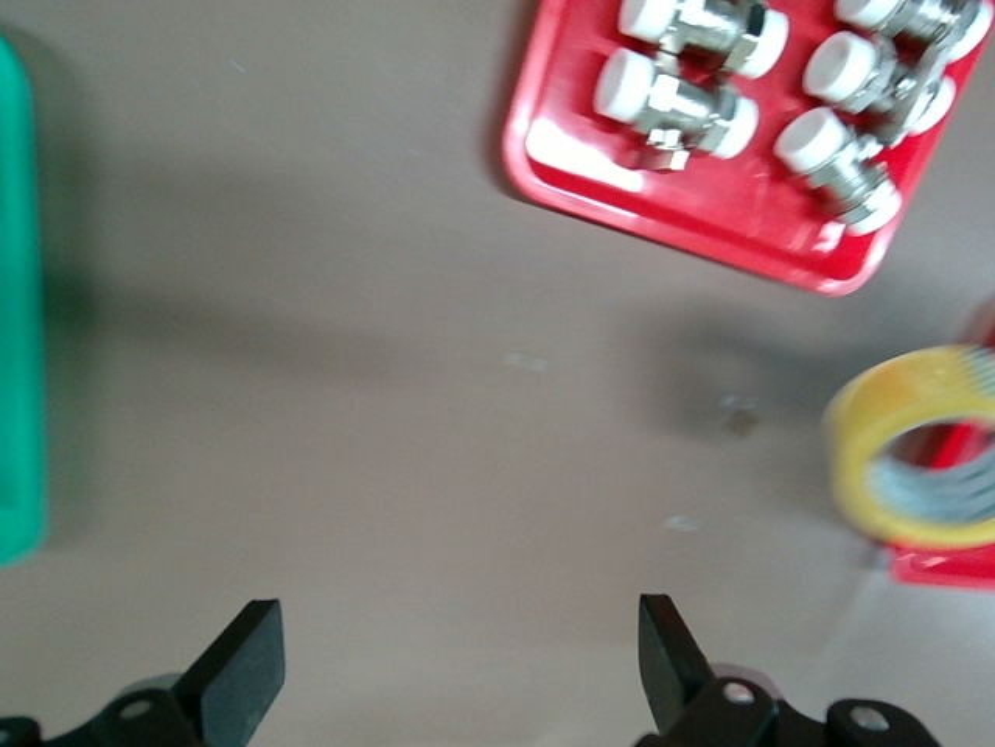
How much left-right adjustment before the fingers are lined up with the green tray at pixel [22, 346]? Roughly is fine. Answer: left 27 cm
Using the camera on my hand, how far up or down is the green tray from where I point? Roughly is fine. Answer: up 7 cm
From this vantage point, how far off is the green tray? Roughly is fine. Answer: 35 cm
